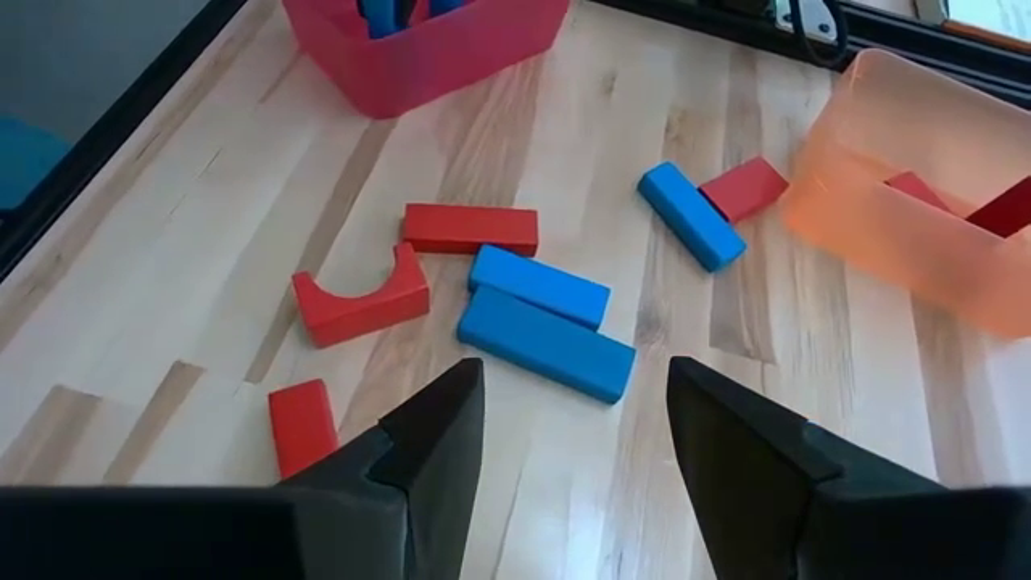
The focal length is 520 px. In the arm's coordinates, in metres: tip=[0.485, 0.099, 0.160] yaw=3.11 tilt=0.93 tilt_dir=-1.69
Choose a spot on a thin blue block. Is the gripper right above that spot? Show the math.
Thin blue block: at (556, 290)
Spot straight below the gripper: (505, 513)
Gap right in the picture ≈ 0.023 m
Gap up in the picture ≈ 0.110 m
Picture right, in the arm's axes = (cos(yaw), sin(yaw)) = (cos(3.11), sin(3.11)) = (-1.000, 0.032)
Picture up, in the arm's axes = (-sin(yaw), cos(yaw)) = (-0.032, -1.000)
Move = gap right × picture right + gap up × picture up = 0.023 × (-1.000, 0.032) + 0.110 × (-0.032, -1.000) = (-0.027, -0.109) m
Target = tip + move = (0.485, 0.099) + (-0.027, -0.109) = (0.458, -0.010) m
Length of the move = √((-0.027)² + (-0.109)²) = 0.112 m
Lined up (within 0.02 m)? 0.112 ≥ 0.02, so no
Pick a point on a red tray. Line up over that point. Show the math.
Red tray: at (395, 71)
Spot straight below the gripper: (505, 513)
Gap right in the picture ≈ -0.080 m
Gap up in the picture ≈ 0.238 m
Picture right, in the arm's axes = (cos(yaw), sin(yaw)) = (cos(3.11), sin(3.11)) = (-1.000, 0.032)
Picture up, in the arm's axes = (-sin(yaw), cos(yaw)) = (-0.032, -1.000)
Move = gap right × picture right + gap up × picture up = -0.080 × (-1.000, 0.032) + 0.238 × (-0.032, -1.000) = (0.072, -0.241) m
Target = tip + move = (0.485, 0.099) + (0.072, -0.241) = (0.557, -0.142) m
Length of the move = √(0.072² + (-0.241)²) = 0.252 m
Already lined up (within 0.02 m)? 0.252 ≥ 0.02, so no
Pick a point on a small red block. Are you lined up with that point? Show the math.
Small red block: at (442, 227)
Spot straight below the gripper: (505, 513)
Gap right in the picture ≈ -0.043 m
Gap up in the picture ≈ 0.144 m
Picture right, in the arm's axes = (cos(yaw), sin(yaw)) = (cos(3.11), sin(3.11)) = (-1.000, 0.032)
Picture up, in the arm's axes = (-sin(yaw), cos(yaw)) = (-0.032, -1.000)
Move = gap right × picture right + gap up × picture up = -0.043 × (-1.000, 0.032) + 0.144 × (-0.032, -1.000) = (0.038, -0.145) m
Target = tip + move = (0.485, 0.099) + (0.038, -0.145) = (0.523, -0.046) m
Length of the move = √(0.038² + (-0.145)²) = 0.150 m
Lined up (within 0.02 m)? 0.150 ≥ 0.02, so no
